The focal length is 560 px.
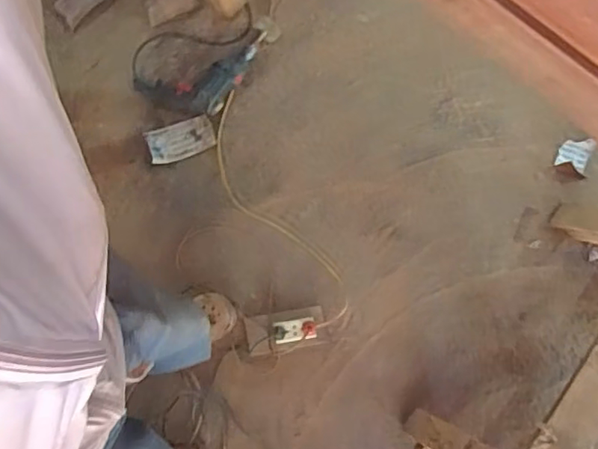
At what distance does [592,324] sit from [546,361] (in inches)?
7.91

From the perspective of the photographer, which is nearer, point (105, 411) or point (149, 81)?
point (105, 411)

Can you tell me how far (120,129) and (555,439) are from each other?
1.33 m

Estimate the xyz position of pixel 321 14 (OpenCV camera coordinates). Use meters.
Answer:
(0.066, -0.610, 1.645)

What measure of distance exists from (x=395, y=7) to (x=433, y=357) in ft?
3.19

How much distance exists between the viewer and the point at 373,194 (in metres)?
1.54

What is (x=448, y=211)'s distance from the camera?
152.6 centimetres

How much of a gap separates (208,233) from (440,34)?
84.6 cm

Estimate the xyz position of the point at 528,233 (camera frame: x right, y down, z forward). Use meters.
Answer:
(0.602, 0.023, 1.515)

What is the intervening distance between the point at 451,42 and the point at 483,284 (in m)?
0.67

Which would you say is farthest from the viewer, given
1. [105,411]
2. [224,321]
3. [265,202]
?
[265,202]

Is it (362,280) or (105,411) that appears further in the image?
(362,280)

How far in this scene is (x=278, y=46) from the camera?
5.327 feet

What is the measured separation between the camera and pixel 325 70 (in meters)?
1.62

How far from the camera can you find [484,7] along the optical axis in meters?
0.79

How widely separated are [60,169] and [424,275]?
132.0 cm

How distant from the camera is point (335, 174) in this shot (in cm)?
156.4

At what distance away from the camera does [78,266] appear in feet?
0.94

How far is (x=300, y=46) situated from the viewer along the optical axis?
1.64 m

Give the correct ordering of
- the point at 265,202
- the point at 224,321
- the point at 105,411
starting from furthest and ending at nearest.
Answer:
1. the point at 265,202
2. the point at 224,321
3. the point at 105,411

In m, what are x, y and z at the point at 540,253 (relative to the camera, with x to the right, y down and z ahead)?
(0.629, 0.075, 1.507)

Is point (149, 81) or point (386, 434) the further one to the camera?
point (149, 81)

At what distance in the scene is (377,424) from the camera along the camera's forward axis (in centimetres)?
141.8
